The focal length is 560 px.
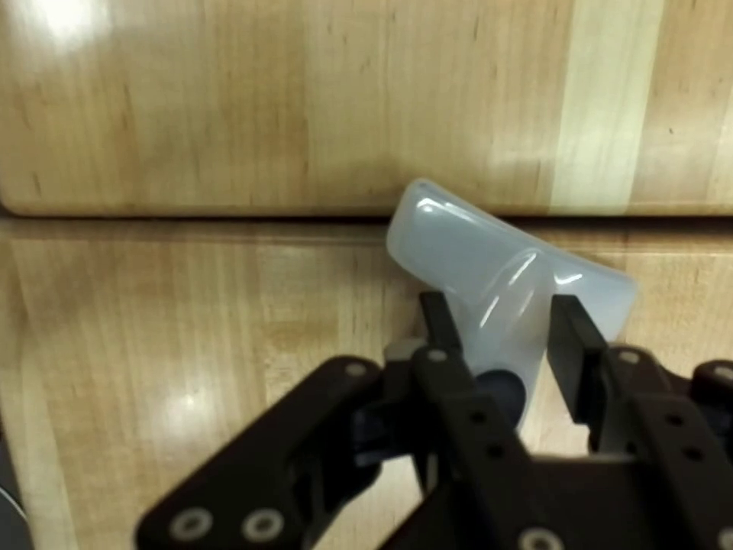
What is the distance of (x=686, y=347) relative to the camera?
0.643ft

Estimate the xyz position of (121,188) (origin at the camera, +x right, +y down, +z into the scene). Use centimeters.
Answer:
(-7.7, -2.7, 18.3)

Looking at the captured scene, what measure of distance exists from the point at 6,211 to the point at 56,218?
16mm

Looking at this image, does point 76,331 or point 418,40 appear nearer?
point 418,40

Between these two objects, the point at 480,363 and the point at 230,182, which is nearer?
the point at 480,363

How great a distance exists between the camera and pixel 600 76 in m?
0.164

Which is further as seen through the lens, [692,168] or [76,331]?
[76,331]

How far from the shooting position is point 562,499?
0.085 m

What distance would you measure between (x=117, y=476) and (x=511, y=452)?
0.186 m

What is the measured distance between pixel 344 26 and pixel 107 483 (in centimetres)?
18.9

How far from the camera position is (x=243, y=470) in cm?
9.1

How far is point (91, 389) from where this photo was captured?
0.684ft

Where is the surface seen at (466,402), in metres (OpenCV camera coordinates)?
(0.018, 0.023, 0.101)

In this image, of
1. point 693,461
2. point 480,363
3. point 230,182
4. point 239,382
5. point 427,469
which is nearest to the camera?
point 693,461

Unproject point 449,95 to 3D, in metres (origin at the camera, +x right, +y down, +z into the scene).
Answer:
(0.025, -0.054, 0.168)

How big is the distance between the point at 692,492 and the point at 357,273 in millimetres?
129

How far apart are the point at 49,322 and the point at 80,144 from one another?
0.064 metres

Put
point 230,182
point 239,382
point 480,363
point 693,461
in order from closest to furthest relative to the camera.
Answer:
point 693,461 → point 480,363 → point 230,182 → point 239,382

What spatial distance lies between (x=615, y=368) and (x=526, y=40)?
0.098 metres

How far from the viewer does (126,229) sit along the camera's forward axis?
0.620 feet

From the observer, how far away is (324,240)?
18.8 centimetres

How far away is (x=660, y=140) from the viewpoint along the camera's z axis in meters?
0.170

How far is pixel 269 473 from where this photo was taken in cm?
9.1
